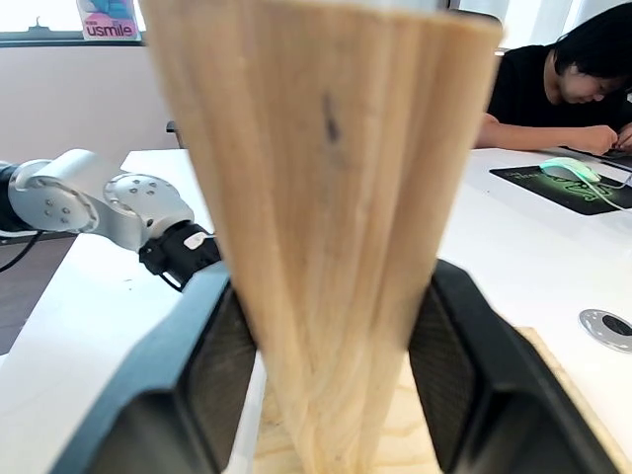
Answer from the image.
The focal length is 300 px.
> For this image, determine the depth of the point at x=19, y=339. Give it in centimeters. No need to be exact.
The camera is 27 cm from the point at x=19, y=339.
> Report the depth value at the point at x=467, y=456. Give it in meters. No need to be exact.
I'd estimate 0.06 m.
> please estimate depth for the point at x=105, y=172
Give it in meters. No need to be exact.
Approximately 0.26 m.
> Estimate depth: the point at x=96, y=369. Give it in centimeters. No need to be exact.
It's 25 cm away.
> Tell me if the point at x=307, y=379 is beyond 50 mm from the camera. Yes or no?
Yes.
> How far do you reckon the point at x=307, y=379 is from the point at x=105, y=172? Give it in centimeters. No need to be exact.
About 27 cm apart.
